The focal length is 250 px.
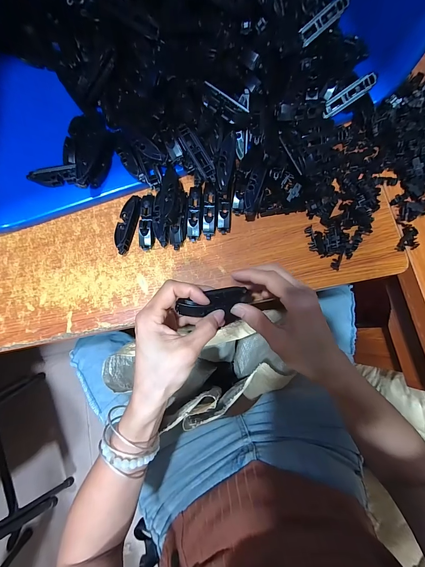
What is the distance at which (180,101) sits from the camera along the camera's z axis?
298 mm

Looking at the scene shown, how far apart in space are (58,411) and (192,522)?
782 mm

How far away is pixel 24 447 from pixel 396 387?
102.9 centimetres

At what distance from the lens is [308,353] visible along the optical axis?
0.22m

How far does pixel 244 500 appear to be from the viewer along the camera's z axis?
0.28 meters

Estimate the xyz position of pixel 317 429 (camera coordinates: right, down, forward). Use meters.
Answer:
(0.165, 0.229, 0.392)

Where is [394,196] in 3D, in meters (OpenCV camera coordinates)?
(0.259, -0.124, 0.357)

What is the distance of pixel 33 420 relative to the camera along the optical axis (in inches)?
31.47

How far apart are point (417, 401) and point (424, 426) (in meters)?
0.04

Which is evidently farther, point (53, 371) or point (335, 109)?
point (53, 371)

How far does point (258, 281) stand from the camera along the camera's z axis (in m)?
0.24

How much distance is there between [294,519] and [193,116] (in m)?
0.47

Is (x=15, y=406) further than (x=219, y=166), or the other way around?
(x=15, y=406)

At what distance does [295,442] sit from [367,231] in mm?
324

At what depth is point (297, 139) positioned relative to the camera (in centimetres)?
31.2

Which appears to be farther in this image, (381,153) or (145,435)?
(381,153)

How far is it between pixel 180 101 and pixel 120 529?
0.47 m

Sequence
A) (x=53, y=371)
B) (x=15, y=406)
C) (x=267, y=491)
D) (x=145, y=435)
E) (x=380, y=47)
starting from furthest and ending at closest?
1. (x=53, y=371)
2. (x=15, y=406)
3. (x=380, y=47)
4. (x=267, y=491)
5. (x=145, y=435)

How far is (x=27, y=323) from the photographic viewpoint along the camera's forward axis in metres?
0.32

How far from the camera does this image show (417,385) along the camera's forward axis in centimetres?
39.6

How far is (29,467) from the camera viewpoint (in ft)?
2.53

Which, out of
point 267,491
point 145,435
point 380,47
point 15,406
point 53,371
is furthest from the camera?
point 53,371

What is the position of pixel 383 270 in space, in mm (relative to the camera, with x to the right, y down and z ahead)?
(228, -17, 333)
